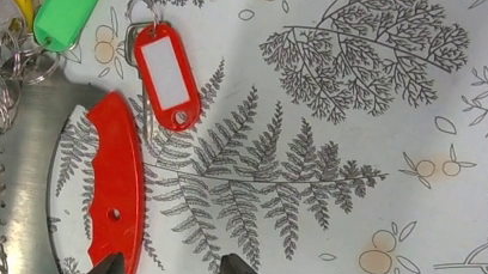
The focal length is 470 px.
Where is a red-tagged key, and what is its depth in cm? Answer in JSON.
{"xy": [159, 49], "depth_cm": 21.0}
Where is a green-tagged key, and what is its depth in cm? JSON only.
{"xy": [63, 14], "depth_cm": 21.9}
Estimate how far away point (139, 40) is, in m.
0.211
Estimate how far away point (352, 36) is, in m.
0.184
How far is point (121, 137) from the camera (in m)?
0.223
